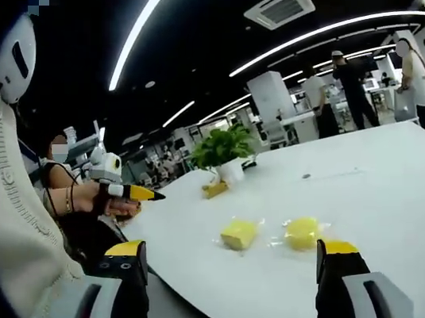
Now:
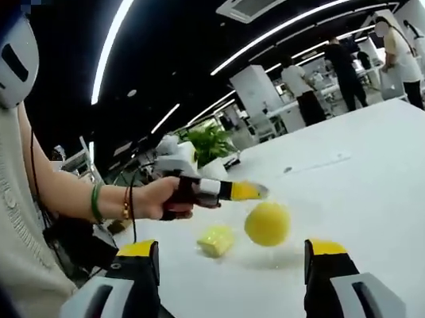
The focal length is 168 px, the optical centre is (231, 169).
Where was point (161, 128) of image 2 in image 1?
[173, 122]
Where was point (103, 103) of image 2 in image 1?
[121, 90]
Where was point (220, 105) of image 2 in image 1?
[234, 106]
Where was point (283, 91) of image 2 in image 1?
[297, 100]
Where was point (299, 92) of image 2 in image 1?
[315, 103]
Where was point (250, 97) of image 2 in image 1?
[265, 102]
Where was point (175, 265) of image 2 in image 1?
[193, 256]
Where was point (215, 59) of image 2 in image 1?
[235, 61]
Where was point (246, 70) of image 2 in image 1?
[264, 75]
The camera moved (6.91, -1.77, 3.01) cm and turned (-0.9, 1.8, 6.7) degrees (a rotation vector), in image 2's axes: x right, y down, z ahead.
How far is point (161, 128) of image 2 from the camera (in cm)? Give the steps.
Match in image 1: (173, 122)
Lens distortion: too large to triangulate
Estimated depth ≈ 546.8 cm
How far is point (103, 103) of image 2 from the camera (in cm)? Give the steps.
Match in image 1: (121, 90)
Lens distortion: too large to triangulate
Estimated depth ≈ 254.2 cm
